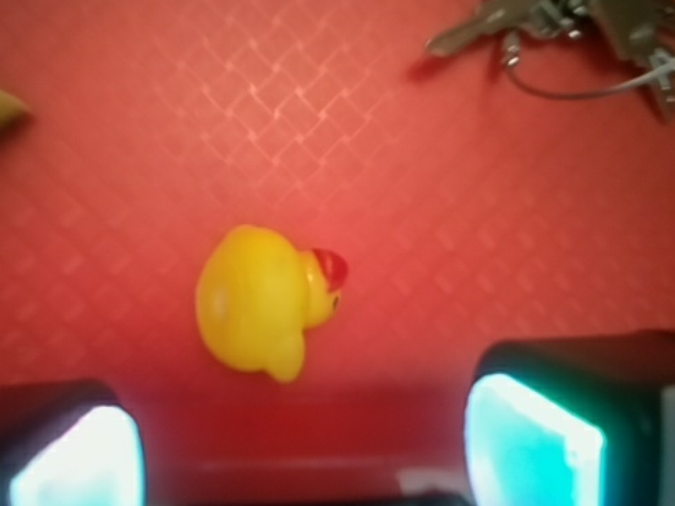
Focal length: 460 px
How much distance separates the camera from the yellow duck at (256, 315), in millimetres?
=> 92 millimetres
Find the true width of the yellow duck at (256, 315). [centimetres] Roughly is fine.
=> 3 centimetres
